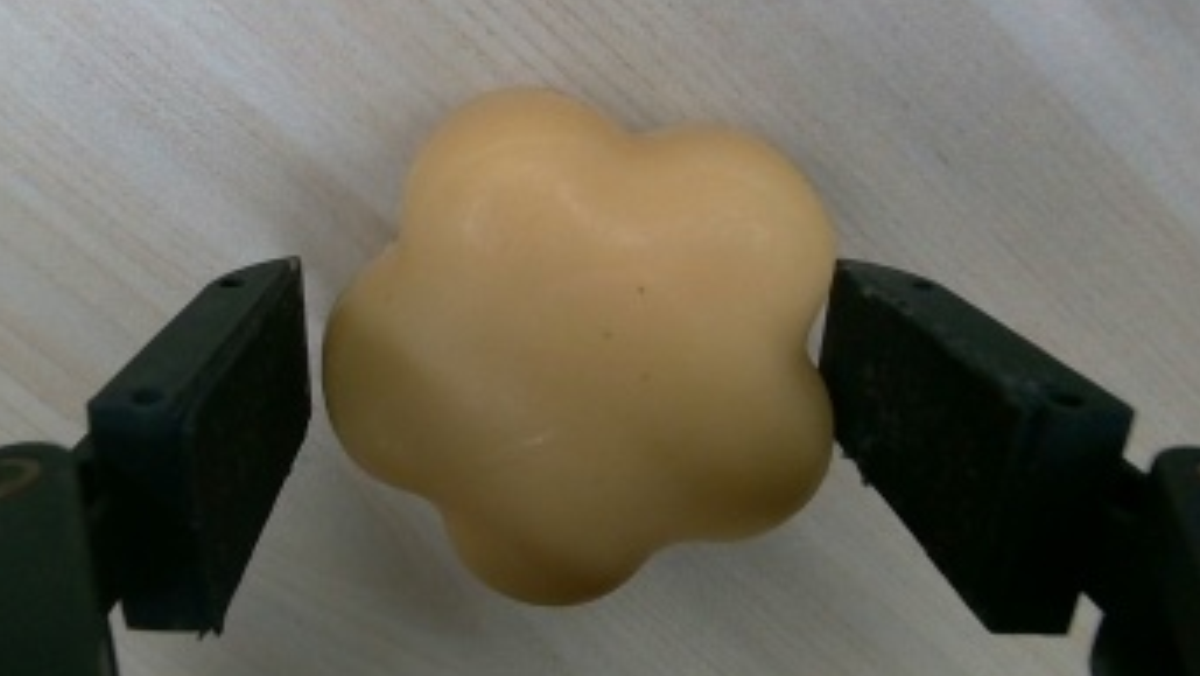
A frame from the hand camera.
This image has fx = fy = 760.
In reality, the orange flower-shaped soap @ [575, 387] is 49 mm wide.
